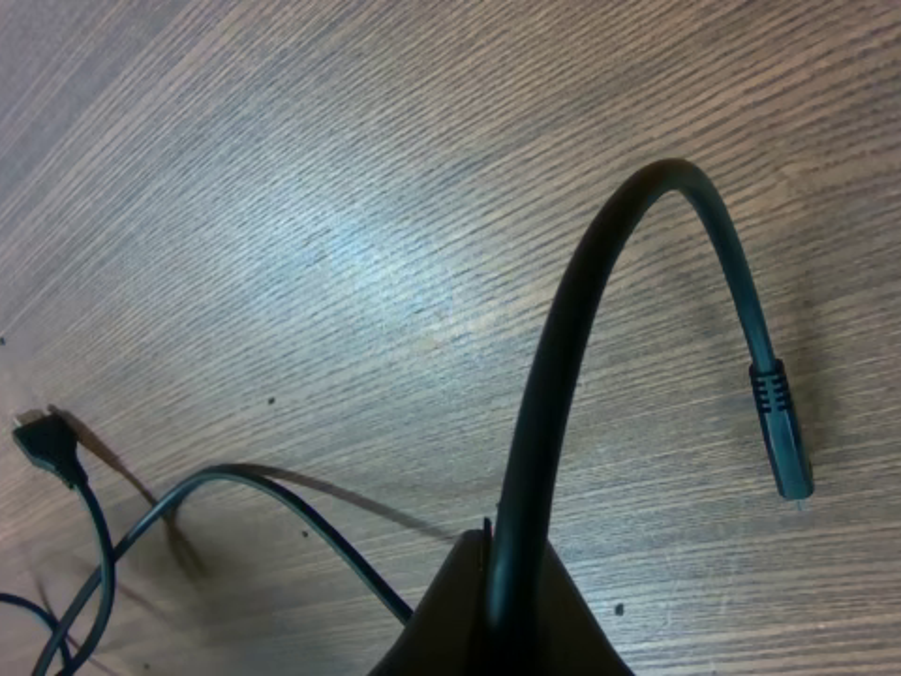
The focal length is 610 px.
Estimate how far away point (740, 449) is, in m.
0.18
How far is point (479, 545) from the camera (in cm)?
8.4
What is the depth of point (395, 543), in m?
0.25
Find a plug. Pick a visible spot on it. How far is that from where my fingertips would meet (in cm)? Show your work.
Where the fingertips would meet: pixel (505, 560), depth ≈ 9.5 cm
Plug: pixel (44, 434), depth ≈ 31.3 cm
Ahead = object depth − fingertip depth = 31.3 − 9.5 = 21.8 cm
Right of the fingertips ≈ -24.0 cm
Down from the fingertips ≈ 1.6 cm
Distance = √(ahead² + right² + down²) = √(21.8² + (-24.0)² + 1.6²) = 32.5 cm
